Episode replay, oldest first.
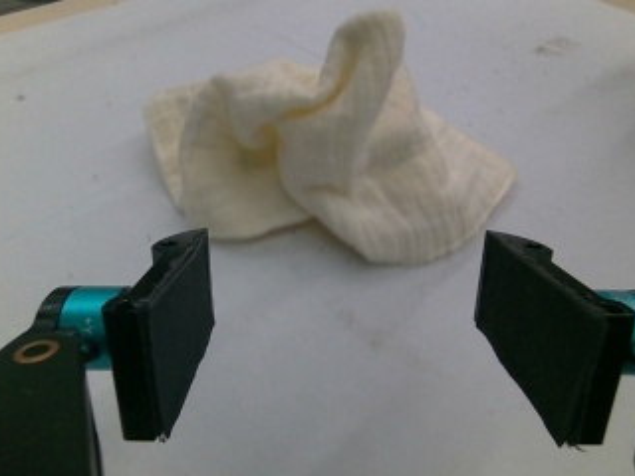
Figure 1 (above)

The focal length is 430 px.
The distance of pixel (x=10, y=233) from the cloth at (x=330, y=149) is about 16.3 cm.
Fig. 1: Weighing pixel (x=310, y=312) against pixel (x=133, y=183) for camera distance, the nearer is pixel (x=310, y=312).
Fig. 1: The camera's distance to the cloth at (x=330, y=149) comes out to 18.7 cm.
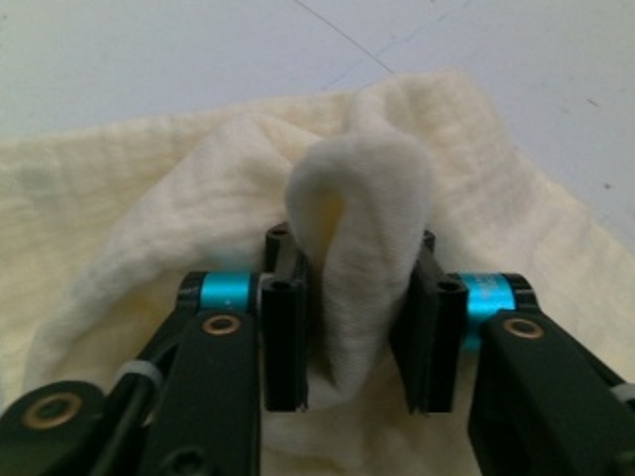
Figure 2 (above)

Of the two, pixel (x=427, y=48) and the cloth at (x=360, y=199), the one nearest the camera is the cloth at (x=360, y=199).
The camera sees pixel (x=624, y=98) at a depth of 18.9 cm.
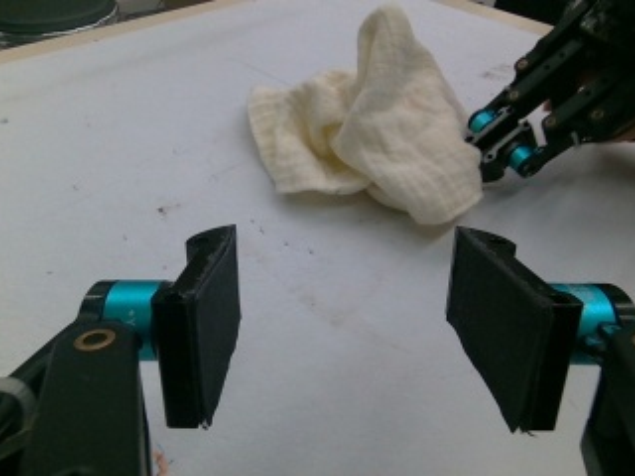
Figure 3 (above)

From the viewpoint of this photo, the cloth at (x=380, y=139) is 24.3 cm away.
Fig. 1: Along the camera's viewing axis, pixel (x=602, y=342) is 6.9 cm out.
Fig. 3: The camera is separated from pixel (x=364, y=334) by 19.9 cm.
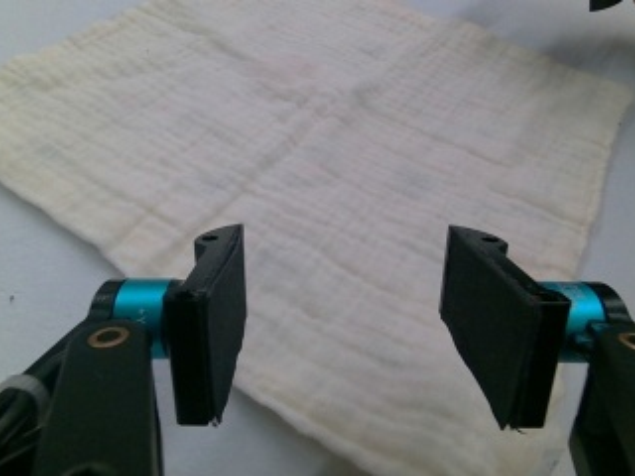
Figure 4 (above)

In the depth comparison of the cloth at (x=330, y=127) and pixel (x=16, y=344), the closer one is pixel (x=16, y=344).
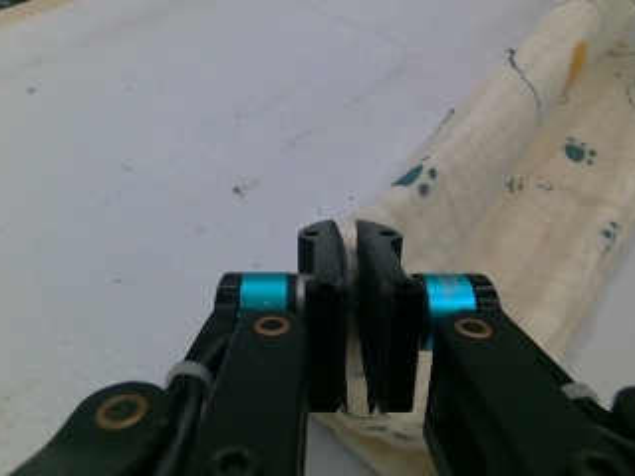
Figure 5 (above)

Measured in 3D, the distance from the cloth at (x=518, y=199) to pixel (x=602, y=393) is 8.8 cm.
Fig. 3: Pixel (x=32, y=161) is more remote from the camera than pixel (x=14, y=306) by 7.6 cm.
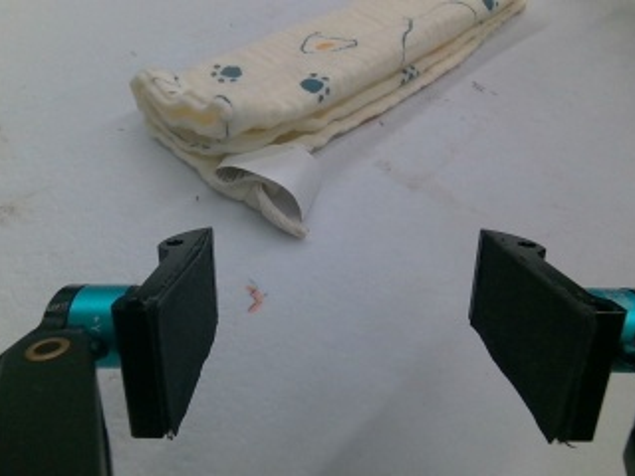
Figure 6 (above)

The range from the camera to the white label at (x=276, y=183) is 17.2 cm.
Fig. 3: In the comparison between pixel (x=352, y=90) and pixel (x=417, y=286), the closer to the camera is pixel (x=417, y=286).
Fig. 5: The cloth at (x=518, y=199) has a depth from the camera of 19.9 cm.
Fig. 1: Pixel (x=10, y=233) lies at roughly 20.7 cm from the camera.
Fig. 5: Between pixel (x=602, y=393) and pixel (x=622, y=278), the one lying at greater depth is pixel (x=622, y=278).
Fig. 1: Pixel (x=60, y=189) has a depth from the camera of 22.9 cm.
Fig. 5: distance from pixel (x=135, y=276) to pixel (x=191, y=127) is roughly 9.7 cm
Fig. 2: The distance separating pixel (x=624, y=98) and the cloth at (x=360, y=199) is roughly 17.4 cm.
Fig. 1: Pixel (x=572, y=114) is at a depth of 32.1 cm.
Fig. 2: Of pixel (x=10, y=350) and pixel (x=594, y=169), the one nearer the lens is pixel (x=10, y=350).
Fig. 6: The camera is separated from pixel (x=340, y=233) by 18.2 cm.
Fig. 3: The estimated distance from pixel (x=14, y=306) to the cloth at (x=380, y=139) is 20.1 cm.
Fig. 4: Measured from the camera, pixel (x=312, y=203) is 19.4 cm away.
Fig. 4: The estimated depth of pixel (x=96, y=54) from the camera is 25.1 cm.
